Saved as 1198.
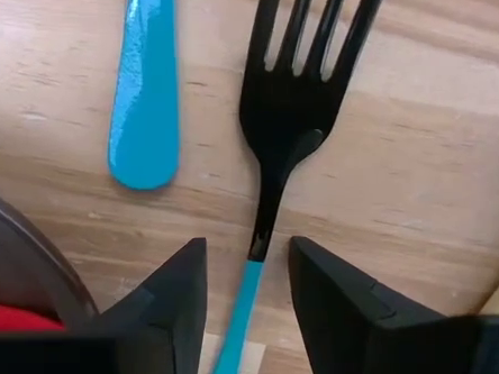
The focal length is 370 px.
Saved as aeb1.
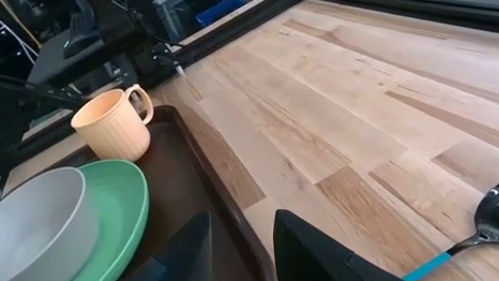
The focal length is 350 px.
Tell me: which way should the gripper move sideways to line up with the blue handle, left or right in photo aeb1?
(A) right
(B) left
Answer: A
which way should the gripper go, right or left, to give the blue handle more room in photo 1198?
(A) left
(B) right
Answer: B
